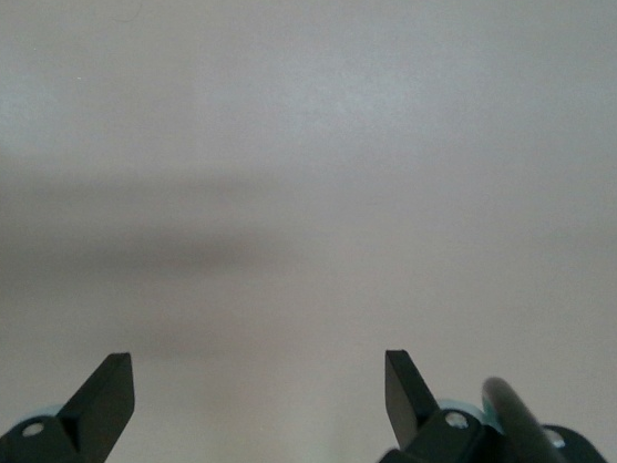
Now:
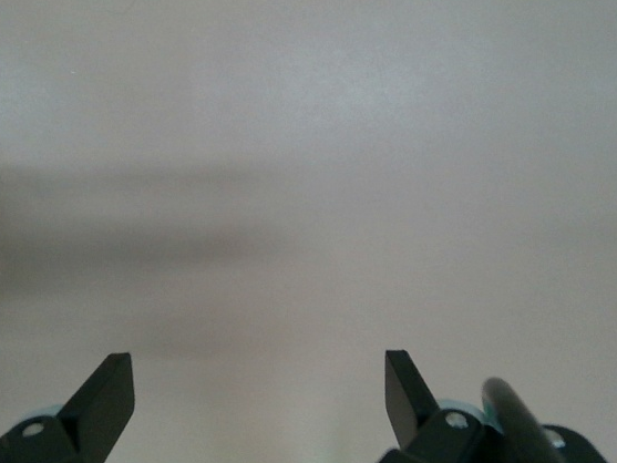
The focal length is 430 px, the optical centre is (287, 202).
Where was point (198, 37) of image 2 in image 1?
[202, 44]
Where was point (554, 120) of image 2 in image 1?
[548, 124]
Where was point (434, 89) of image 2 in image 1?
[431, 94]
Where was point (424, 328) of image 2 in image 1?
[423, 329]
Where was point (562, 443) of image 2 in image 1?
on the gripper
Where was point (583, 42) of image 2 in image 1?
[574, 49]
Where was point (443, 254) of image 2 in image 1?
[441, 256]
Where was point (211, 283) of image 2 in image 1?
[213, 284]
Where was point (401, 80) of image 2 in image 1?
[399, 86]
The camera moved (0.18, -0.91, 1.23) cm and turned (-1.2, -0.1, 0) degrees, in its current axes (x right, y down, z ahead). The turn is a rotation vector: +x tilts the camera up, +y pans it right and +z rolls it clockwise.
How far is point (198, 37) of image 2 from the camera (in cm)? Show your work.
Match in image 1: (202, 44)
Lens distortion: small
With the camera's turn undone = (202, 44) rotated by (1.2, 0.1, 0) degrees = (202, 34)
Disparity in x = 202 − 198 = 4 px, too small to triangulate
Depth ≈ 54.9 cm
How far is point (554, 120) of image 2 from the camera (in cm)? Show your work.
Match in image 1: (548, 124)
Lens distortion: small
With the camera's turn undone = (548, 124) rotated by (1.2, 0.1, 0) degrees = (550, 115)
Disparity in y = 115 − 120 = -5 px, too small to triangulate
Depth ≈ 57.2 cm
